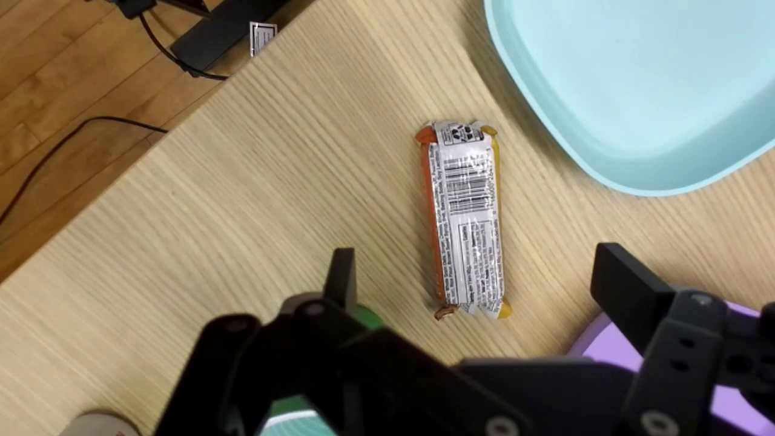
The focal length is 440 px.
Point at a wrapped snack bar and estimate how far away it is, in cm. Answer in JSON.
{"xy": [470, 224], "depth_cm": 25.1}
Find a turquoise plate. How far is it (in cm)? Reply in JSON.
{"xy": [636, 79], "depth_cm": 25.2}
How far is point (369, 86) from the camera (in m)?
0.255
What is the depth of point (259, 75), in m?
0.253
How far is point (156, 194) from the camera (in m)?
0.272
